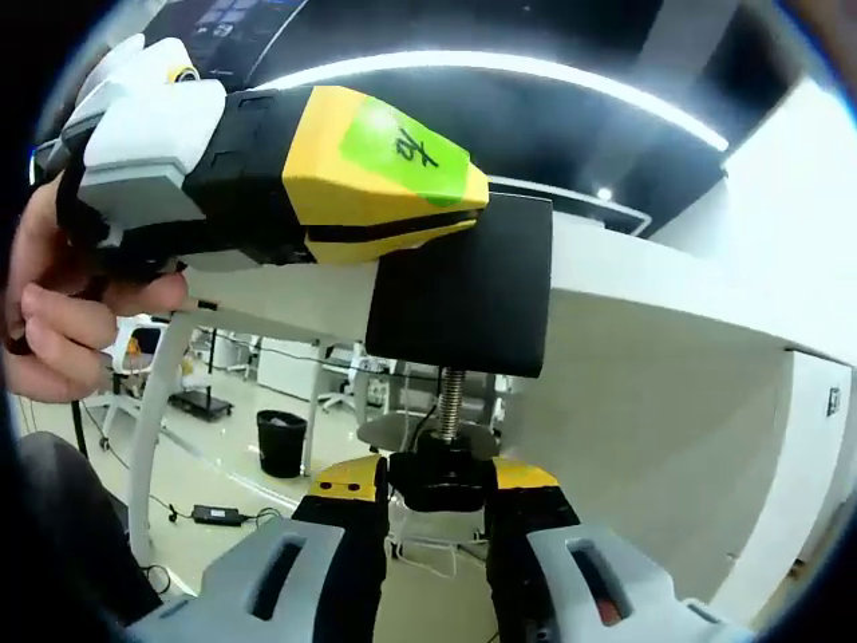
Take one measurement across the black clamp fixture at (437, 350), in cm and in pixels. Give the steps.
Physical size ≈ 4.8 cm
Edge pixels: (367, 346), (542, 357)
Size in pixels = √((542 - 367)² + (357 - 346)²) = 175 px
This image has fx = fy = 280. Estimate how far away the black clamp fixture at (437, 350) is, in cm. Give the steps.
Distance = focal length · physical size / size in pixels = 280 · 4.8 / 175 = 7.7 cm
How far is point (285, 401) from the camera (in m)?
2.254
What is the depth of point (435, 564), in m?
0.665
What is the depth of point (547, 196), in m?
2.908
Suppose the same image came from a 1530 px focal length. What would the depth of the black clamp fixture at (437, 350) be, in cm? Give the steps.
Distance = focal length · physical size / size in pixels = 1530 · 4.8 / 175 = 42.0 cm
